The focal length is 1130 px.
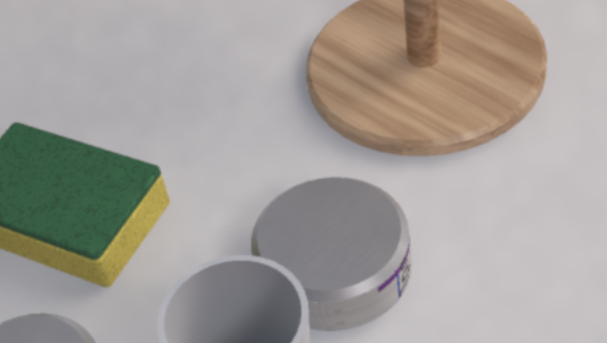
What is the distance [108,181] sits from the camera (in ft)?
2.13

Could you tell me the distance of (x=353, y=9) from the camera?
754mm

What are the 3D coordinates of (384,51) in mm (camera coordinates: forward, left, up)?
(724, -51, 76)

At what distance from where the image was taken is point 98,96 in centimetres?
74.9

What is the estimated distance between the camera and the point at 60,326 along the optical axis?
0.47m

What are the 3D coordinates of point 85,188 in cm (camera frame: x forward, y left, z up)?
(64.9, 12.6, -1.0)

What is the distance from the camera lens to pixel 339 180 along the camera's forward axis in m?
0.63

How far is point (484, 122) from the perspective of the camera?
672 millimetres

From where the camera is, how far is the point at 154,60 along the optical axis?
76.6 cm

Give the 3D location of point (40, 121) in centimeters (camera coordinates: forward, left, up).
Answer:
(73.9, 17.3, 3.3)

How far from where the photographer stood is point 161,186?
660 millimetres

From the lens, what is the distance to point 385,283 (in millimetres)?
585
